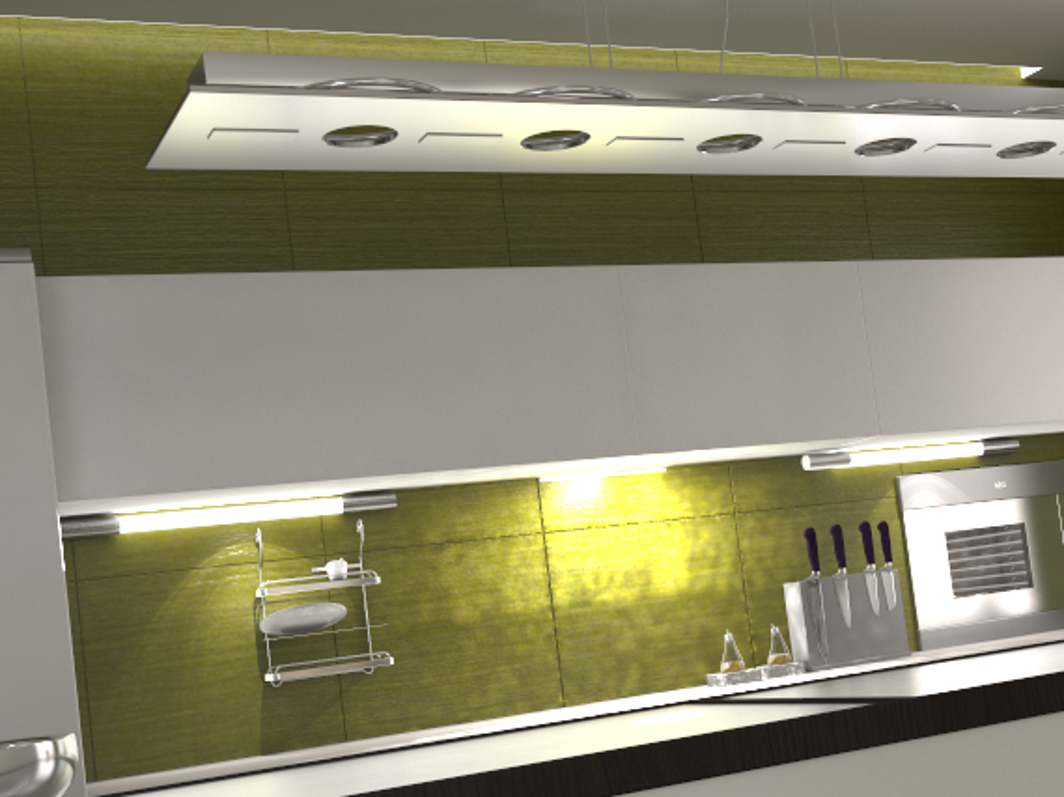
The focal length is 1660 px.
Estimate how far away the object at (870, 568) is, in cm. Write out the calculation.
Opposite edges: (867, 520), (876, 615)
Actual size ≈ 24.0 cm
Size in pixels = √((876 - 867)² + (615 - 520)²) = 95 px
Distance = focal length × actual size / size in pixels = 1660 × 24.0 / 95 = 419.4 cm
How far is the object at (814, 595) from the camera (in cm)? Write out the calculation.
Opposite edges: (806, 527), (821, 662)
Actual size ≈ 33.3 cm
Size in pixels = √((821 - 806)² + (662 - 527)²) = 136 px
Distance = focal length × actual size / size in pixels = 1660 × 33.3 / 136 = 406.5 cm
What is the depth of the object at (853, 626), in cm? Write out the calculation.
Opposite edges: (788, 627), (903, 611)
Actual size ≈ 29.2 cm
Size in pixels = √((903 - 788)² + (627 - 611)²) = 116 px
Distance = focal length × actual size / size in pixels = 1660 × 29.2 / 116 = 417.9 cm
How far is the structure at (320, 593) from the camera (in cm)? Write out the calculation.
Opposite edges: (260, 529), (282, 685)
Actual size ≈ 34.3 cm
Size in pixels = √((282 - 260)² + (685 - 529)²) = 158 px
Distance = focal length × actual size / size in pixels = 1660 × 34.3 / 158 = 360.4 cm
